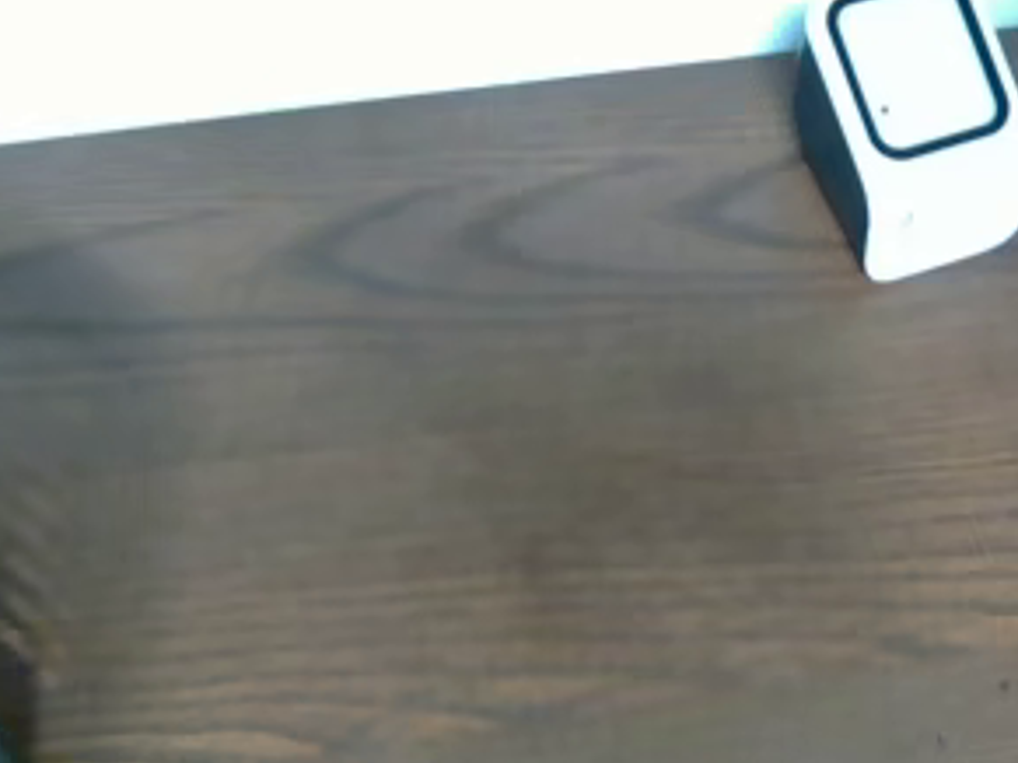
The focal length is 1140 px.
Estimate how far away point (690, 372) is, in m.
0.549
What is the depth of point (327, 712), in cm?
48.2
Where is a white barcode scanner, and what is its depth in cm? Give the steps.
Position in the image: (918, 134)
Edge pixels: (811, 163), (1011, 78)
Span in pixels = sqrt((1011 - 811)^2 + (163 - 78)^2) = 217 px
Actual span: about 10.0 cm
Distance = focal length * actual span / span in pixels = 1140 * 10.0 / 217 = 52.5 cm
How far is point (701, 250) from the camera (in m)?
0.579
